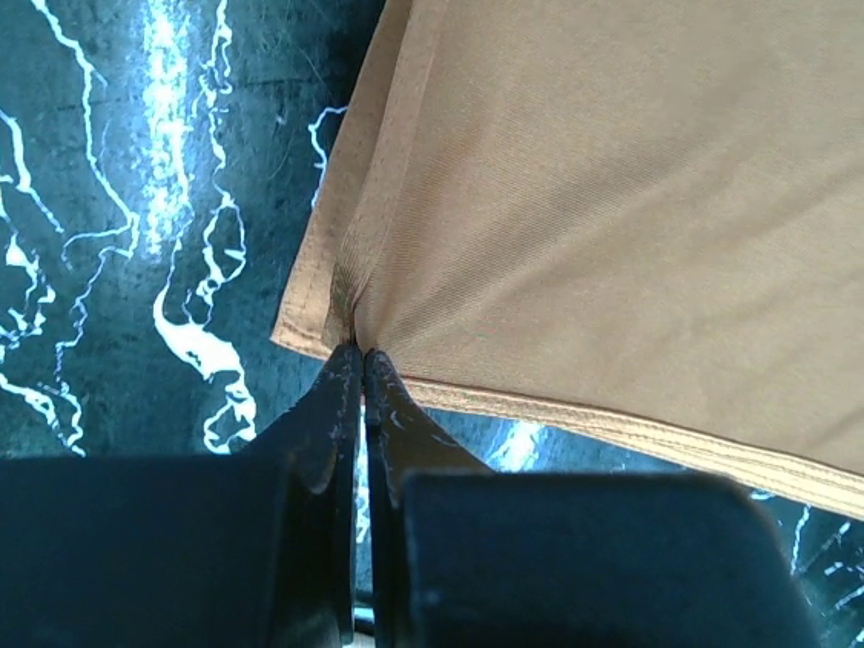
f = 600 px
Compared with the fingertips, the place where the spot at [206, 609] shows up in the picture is lower.
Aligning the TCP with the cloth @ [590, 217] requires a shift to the right.
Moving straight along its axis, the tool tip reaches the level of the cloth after 3.8 centimetres.
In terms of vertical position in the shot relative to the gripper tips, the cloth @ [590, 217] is further up.
